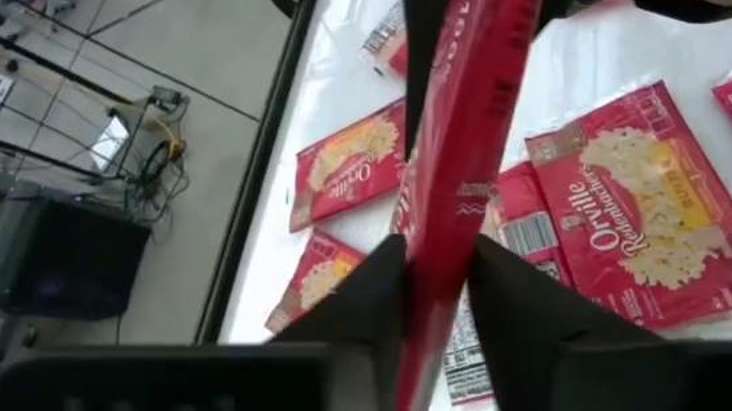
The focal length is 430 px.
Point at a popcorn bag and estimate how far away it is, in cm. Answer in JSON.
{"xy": [668, 262], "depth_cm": 25.7}
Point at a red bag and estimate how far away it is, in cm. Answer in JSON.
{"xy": [494, 8], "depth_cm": 8.3}
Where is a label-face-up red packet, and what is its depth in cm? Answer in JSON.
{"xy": [330, 259], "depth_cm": 40.1}
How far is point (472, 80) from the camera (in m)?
0.09
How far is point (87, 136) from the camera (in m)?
2.69
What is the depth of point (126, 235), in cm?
211.5
